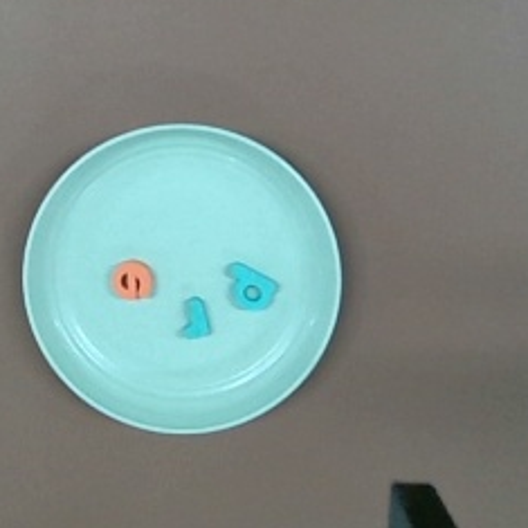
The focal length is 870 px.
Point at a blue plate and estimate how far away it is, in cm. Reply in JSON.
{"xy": [196, 203], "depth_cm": 55.6}
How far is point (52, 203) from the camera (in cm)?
54.3
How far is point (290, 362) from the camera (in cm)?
55.4
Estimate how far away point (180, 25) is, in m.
0.546
